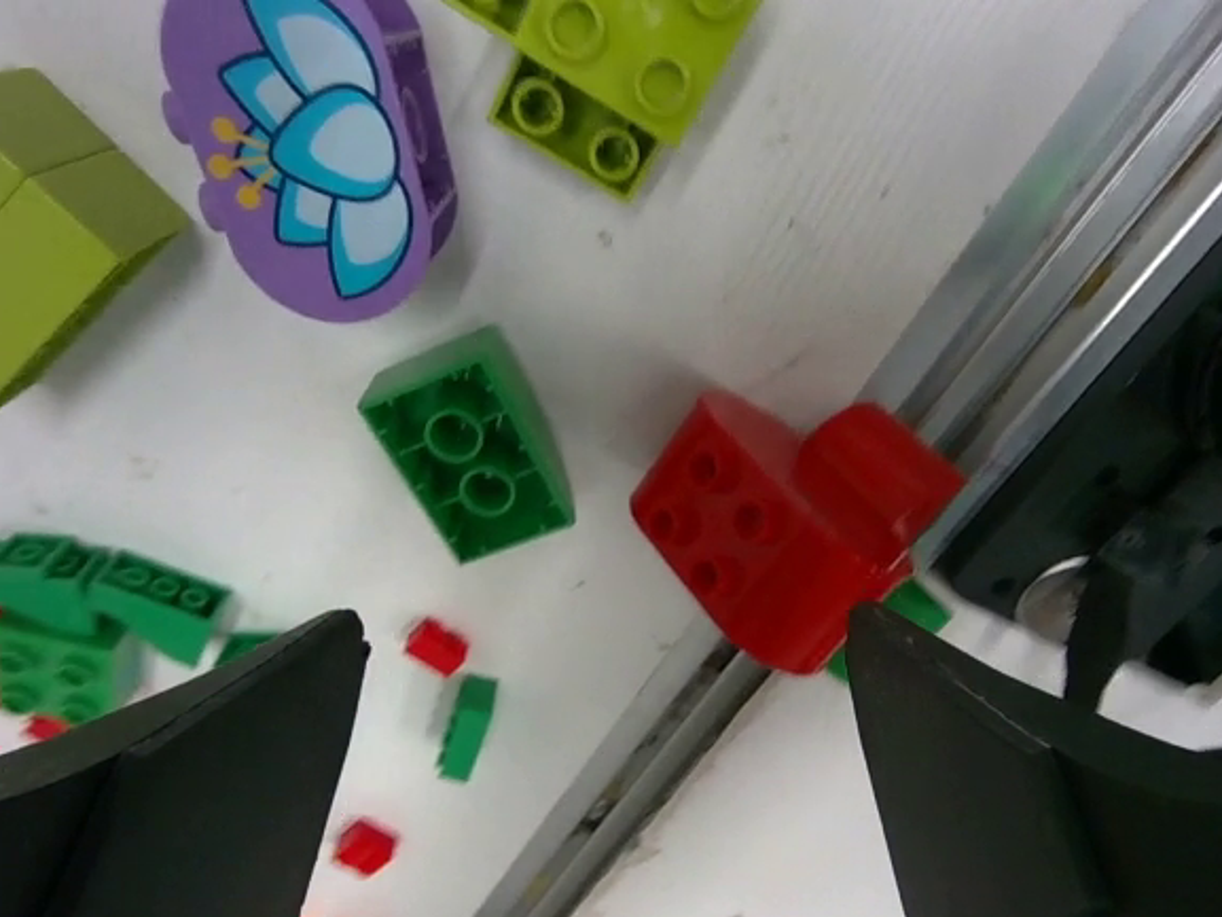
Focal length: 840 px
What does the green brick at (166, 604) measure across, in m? 0.019 meters.
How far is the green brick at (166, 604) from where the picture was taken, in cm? 22.6 centimeters.
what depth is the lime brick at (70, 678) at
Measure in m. 0.229 meters.
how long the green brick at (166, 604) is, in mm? 33 millimeters.
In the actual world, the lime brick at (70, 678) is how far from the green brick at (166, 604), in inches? 1.4 inches.
